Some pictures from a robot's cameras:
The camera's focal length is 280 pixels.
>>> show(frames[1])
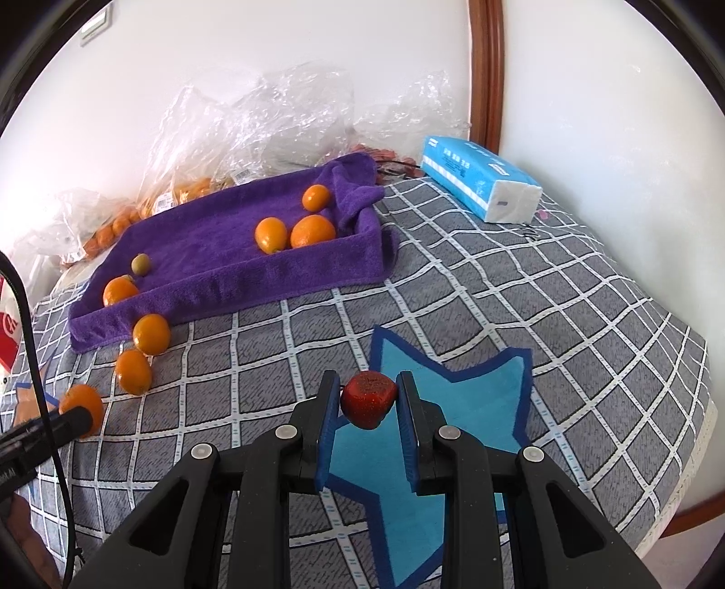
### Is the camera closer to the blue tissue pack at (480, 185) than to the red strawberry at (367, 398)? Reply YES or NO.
NO.

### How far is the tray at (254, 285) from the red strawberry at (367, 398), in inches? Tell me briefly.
Roughly 5.6 inches in a straight line.

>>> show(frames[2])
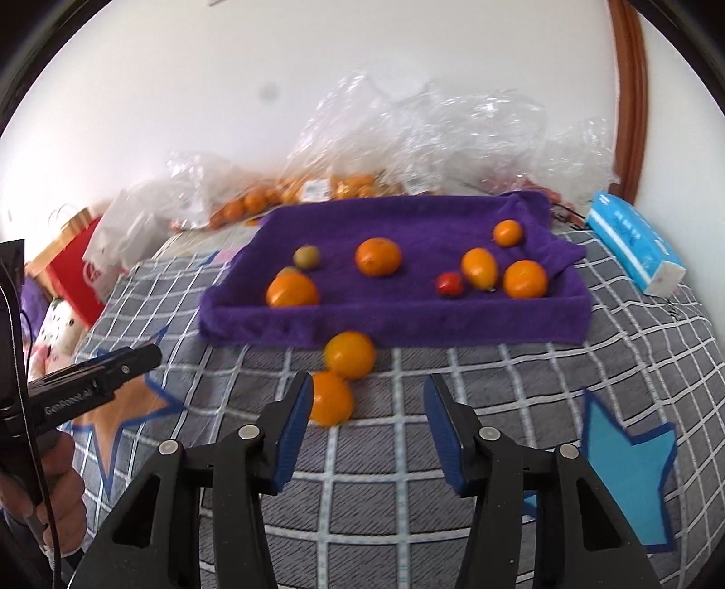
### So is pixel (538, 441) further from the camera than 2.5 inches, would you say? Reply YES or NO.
YES.

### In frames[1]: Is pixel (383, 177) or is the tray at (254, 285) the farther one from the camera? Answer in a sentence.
Pixel (383, 177) lies farther out.

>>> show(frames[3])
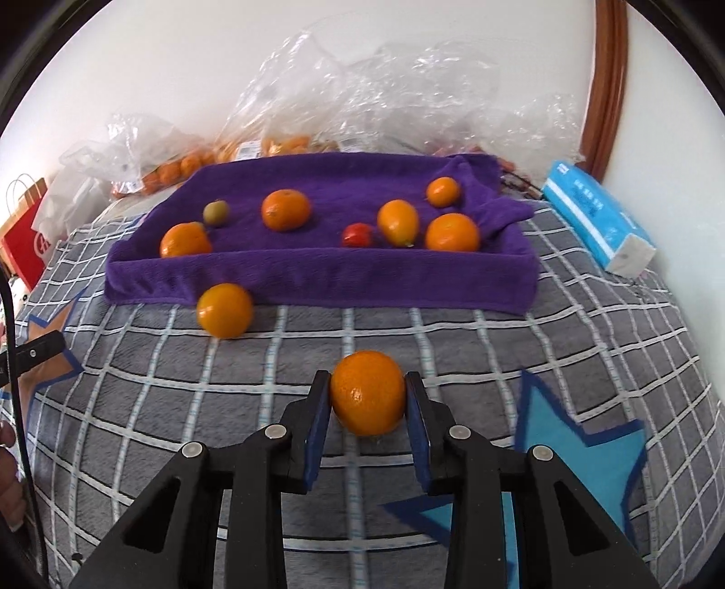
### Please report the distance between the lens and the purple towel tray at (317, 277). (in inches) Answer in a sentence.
The depth is 6.4 inches.

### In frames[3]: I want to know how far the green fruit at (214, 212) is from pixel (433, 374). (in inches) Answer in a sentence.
It's about 9.1 inches.

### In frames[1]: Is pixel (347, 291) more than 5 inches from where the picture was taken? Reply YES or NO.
YES.

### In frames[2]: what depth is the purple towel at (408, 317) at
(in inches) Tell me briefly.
Maybe 7.7 inches.

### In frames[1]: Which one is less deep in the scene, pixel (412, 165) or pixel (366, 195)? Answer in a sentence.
That would be pixel (366, 195).

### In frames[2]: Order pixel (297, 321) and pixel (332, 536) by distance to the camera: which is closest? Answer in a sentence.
Pixel (332, 536) is nearer the lens.

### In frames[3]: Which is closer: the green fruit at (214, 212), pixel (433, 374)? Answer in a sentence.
Pixel (433, 374) is closest.

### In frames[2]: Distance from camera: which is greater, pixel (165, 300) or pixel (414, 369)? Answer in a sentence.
Pixel (165, 300) is further away.

